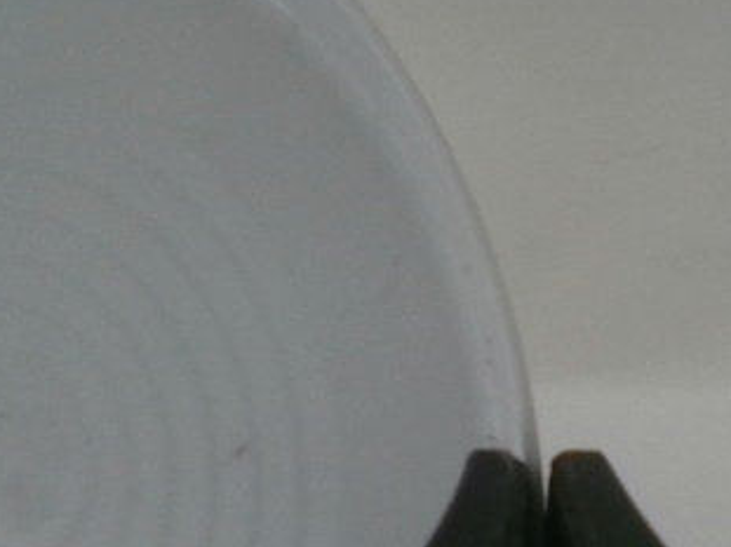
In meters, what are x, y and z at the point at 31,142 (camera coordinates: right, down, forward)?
(-0.045, -0.018, 0.150)

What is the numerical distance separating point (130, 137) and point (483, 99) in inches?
5.47

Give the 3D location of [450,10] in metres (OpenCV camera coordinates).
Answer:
(0.022, -0.068, 0.271)

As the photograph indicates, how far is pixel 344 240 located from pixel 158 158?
0.091 feet

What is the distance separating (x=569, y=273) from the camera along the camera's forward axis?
257mm

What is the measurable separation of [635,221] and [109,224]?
0.14 meters

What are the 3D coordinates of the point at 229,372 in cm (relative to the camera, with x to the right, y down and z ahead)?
(-1.8, 1.3, 14.5)

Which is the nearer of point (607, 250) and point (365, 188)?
point (365, 188)

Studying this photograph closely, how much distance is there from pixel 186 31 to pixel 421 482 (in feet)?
0.21

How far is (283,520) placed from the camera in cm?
14.5

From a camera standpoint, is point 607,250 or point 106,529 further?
point 607,250

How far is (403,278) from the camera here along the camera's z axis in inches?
5.31

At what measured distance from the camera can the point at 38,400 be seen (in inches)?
6.16

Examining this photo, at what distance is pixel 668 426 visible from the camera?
9.66 inches

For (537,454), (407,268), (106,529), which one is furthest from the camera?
(537,454)

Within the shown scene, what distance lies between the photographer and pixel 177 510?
5.95 inches

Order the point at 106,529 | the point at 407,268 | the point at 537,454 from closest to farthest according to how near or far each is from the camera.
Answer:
the point at 407,268 < the point at 106,529 < the point at 537,454

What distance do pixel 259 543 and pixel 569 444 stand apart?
125 millimetres

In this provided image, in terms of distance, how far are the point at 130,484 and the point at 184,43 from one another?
0.06 meters

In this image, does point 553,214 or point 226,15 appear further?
point 553,214

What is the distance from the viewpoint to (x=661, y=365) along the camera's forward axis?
0.812ft

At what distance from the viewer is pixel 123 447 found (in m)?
0.15

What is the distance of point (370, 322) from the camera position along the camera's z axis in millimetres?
137
